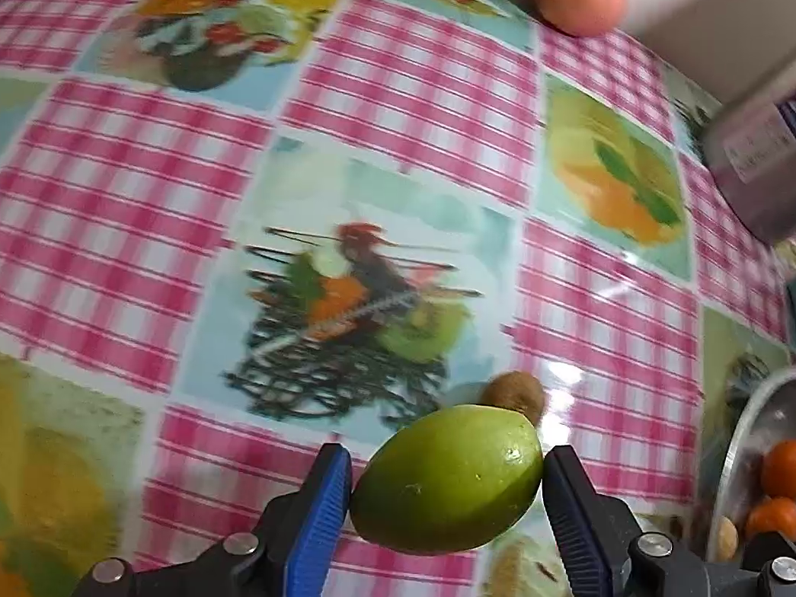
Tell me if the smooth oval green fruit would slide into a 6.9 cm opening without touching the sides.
Yes

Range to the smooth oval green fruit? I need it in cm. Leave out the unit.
10.5

